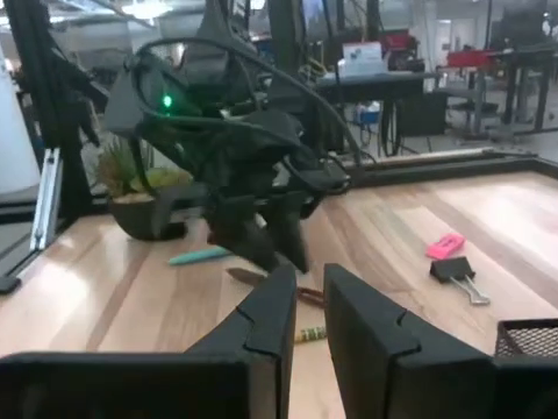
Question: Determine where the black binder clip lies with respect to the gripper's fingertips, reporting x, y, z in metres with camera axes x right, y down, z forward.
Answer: (0.150, 0.039, 0.222)

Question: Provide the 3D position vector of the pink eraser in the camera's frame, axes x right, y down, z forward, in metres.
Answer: (0.176, 0.036, 0.388)

